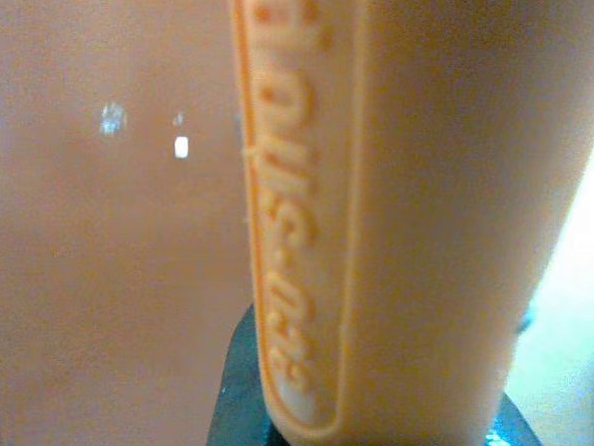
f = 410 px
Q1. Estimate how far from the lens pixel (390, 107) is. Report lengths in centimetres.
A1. 4.2 cm

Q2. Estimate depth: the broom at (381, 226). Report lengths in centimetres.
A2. 4.7 cm

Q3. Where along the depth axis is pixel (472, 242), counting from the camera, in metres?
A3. 0.045 m

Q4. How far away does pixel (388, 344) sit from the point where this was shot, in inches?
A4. 2.1 in

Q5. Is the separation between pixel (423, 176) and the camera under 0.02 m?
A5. nope

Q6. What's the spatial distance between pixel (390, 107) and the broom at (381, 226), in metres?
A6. 0.013 m

